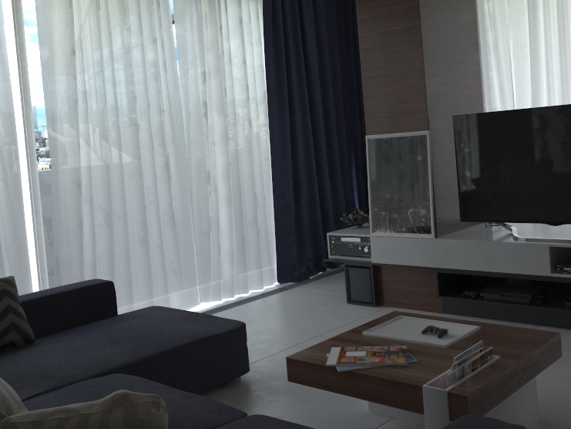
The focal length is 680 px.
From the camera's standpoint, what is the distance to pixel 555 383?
3.24 m

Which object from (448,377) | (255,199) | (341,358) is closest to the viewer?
(448,377)

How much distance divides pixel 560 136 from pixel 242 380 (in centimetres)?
231

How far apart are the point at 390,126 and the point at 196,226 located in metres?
1.66

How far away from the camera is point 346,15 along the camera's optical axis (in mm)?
6419

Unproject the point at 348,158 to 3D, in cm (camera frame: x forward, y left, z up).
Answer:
(653, -61, 54)

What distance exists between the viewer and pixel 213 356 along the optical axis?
3397 mm

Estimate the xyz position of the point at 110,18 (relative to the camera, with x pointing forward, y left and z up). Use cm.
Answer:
(461, 122, 136)

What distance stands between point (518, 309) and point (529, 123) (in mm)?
1120

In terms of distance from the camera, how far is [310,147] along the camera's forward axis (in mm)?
6065

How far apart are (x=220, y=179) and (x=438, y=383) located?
3235 millimetres

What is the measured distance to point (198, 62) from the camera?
512 cm

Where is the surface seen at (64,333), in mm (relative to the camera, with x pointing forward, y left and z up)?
(3544, 1145, -614)

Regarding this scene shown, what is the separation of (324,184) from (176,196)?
1668 mm

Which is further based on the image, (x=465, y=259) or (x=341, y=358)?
(x=465, y=259)

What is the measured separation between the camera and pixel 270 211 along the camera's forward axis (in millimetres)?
5819

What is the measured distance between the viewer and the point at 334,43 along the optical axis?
20.9ft

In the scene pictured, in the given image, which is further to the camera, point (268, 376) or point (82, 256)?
point (82, 256)

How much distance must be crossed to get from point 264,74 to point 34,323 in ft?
9.85

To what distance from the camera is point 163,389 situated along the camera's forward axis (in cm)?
268

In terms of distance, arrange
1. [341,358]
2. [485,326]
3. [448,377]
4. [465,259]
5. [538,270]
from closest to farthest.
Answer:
[448,377] < [341,358] < [485,326] < [538,270] < [465,259]

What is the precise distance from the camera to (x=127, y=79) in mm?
4668

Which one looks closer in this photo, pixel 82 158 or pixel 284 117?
pixel 82 158
